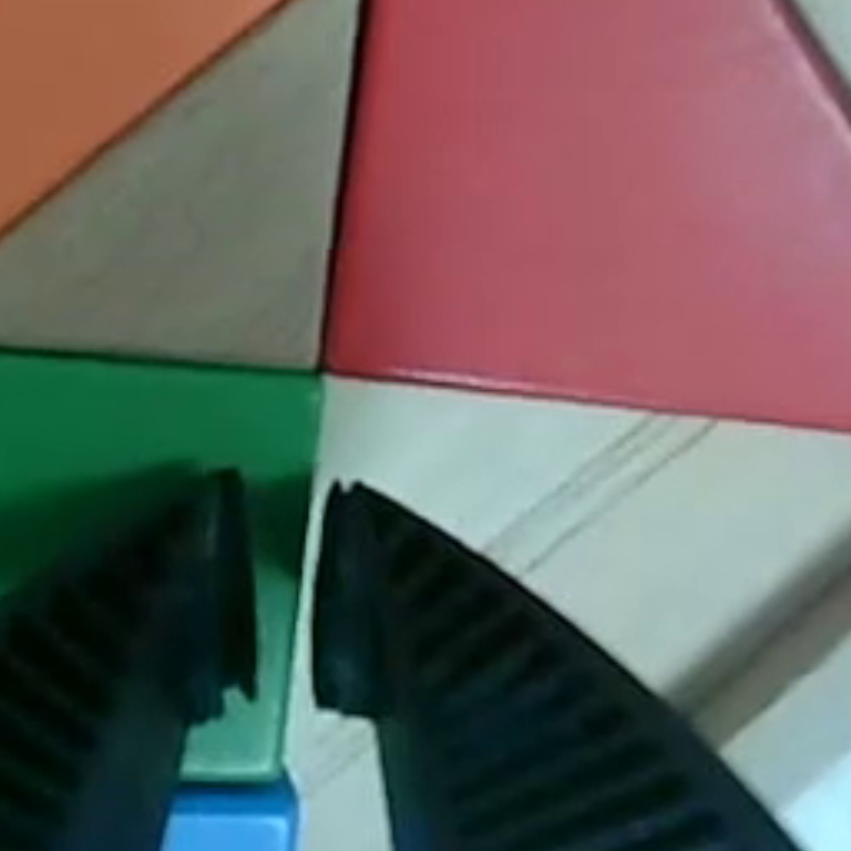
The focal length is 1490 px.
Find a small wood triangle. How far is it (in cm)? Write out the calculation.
Position in the image: (181, 247)
Opposite edges: (125, 138), (311, 363)
Size in pixels = sqrt((311 - 125)**2 + (363 - 138)**2) = 292 px
Physical size ~ 2.4 cm
Distance from the camera = focal length * physical size / size in pixels = 1490 * 2.4 / 292 = 12.2 cm
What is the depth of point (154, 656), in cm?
10.6
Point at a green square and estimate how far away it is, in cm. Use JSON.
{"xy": [18, 457], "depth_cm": 11.9}
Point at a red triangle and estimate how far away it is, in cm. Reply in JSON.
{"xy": [623, 204], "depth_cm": 12.7}
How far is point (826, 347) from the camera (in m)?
0.133
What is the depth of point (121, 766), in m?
0.100
